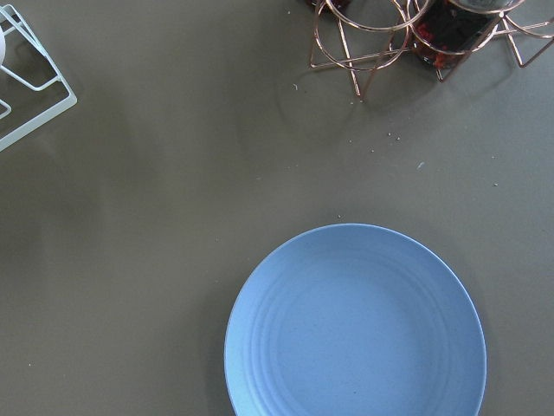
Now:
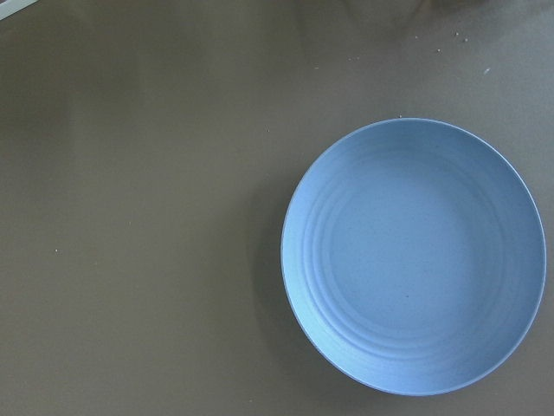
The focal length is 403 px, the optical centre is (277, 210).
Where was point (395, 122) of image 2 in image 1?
[327, 228]
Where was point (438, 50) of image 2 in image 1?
[372, 151]
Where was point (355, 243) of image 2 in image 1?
[302, 342]
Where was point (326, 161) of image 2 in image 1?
[266, 269]
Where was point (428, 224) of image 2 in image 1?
[373, 318]
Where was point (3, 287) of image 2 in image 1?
out of view
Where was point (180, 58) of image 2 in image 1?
[136, 181]
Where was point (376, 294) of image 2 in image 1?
[325, 390]
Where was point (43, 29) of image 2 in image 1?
[18, 166]
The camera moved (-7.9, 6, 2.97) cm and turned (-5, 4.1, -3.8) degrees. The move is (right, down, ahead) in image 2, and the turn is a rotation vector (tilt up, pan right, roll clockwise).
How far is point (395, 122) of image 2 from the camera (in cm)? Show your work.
In image 1: (327, 228)
Lens distortion: small
Corrected for the turn = (327, 228) rotated by (5, -4.1, 3.8) degrees = (298, 195)
Disparity in x = 298 - 395 = -97 px
Pixels from centre = 298 - 277 = 21 px
Depth = (focal length × move right - pixels from centre × move ahead) / disparity = (403 × (-7.9) - 21 × 2.97) / (-97) = (-3183.7 - 62.37) / (-97) = -3246.07 / (-97) = 33.5 cm
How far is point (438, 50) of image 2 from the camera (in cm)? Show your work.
In image 1: (372, 151)
Lens distortion: small
Corrected for the turn = (372, 151) rotated by (5, -4.1, 3.8) degrees = (348, 121)
Disparity in x = 348 - 438 = -90 px
Pixels from centre = 348 - 277 = 71 px
Depth = (focal length × move right - pixels from centre × move ahead) / disparity = (403 × (-7.9) - 71 × 2.97) / (-90) = (-3183.7 - 210.87) / (-90) = -3394.57 / (-90) = 37.7 cm
